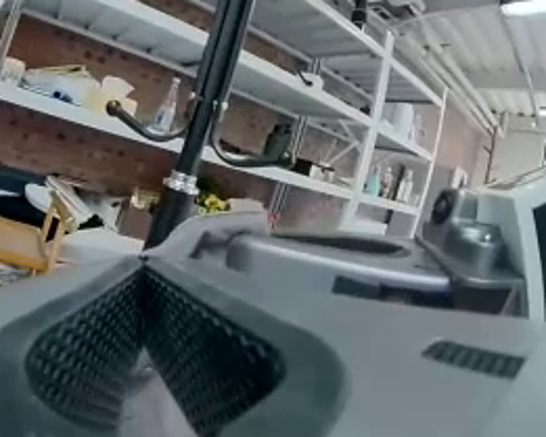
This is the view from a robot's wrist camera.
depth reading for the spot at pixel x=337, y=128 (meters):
2.54
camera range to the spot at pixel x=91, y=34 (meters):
1.16
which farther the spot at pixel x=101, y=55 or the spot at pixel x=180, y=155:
spot at pixel x=101, y=55
